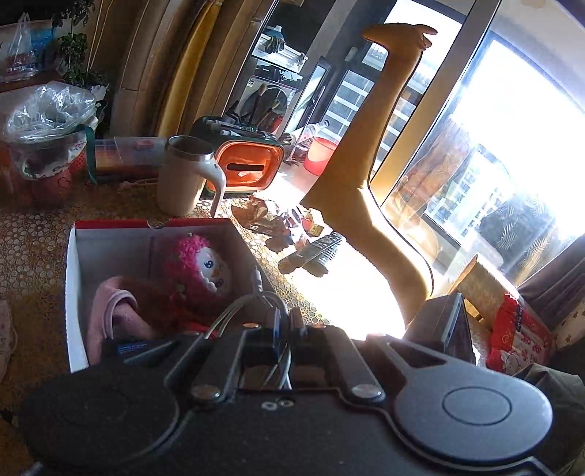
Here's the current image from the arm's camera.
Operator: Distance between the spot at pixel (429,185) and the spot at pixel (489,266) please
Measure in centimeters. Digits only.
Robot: 154.1
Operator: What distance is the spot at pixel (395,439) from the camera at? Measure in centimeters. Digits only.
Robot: 4.4
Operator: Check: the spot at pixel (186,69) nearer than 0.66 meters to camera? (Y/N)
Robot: N
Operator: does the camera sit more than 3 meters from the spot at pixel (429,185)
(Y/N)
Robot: N
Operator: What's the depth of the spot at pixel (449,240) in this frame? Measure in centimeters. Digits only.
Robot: 228.6
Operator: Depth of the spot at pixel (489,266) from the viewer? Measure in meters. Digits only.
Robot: 0.846
